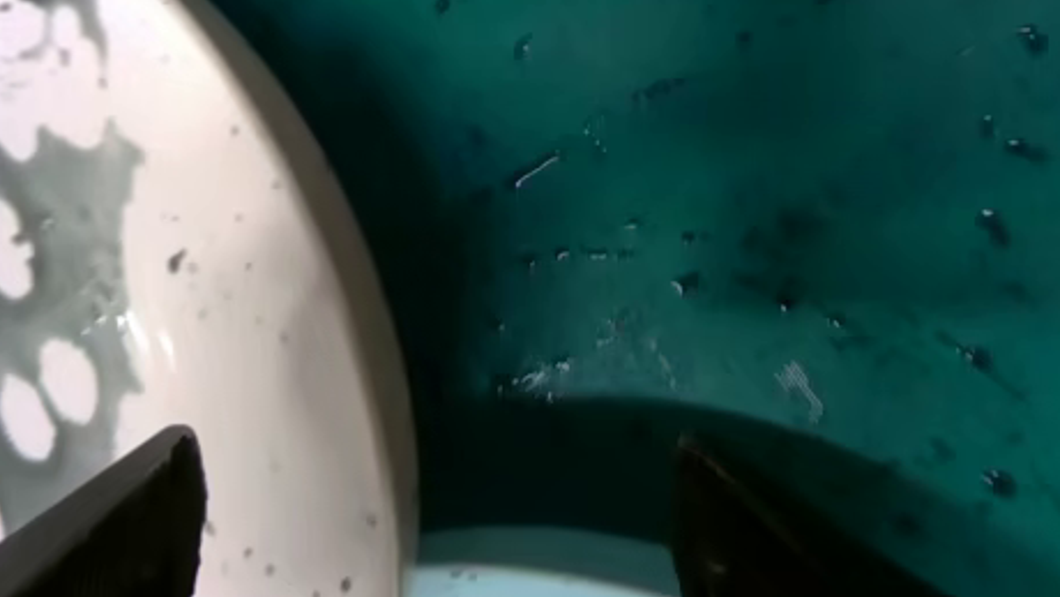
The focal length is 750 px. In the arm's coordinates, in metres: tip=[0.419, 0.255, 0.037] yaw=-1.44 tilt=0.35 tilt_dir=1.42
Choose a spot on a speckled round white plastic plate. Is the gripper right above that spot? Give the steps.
Speckled round white plastic plate: pixel (42, 259)
Going straight down, the gripper lands at: (504, 336)
Offset right in the image: about -0.090 m
Offset up in the image: about 0.004 m
Image right, in the arm's axes = (cos(yaw), sin(yaw)) = (cos(-1.44), sin(-1.44)) = (0.130, -0.991)
Image up, in the arm's axes = (-sin(yaw), cos(yaw)) = (0.991, 0.130)
Move = offset right * image right + offset up * image up = -0.090 * (0.130, -0.991) + 0.004 * (0.991, 0.130) = (-0.008, 0.090) m
Target = tip + move = (0.419, 0.255) + (-0.008, 0.090) = (0.411, 0.345) m
Distance to move = sqrt((-0.008)^2 + 0.090^2) = 0.090 m
Lined up (within 0.02 m)? 0.090 >= 0.02, so no
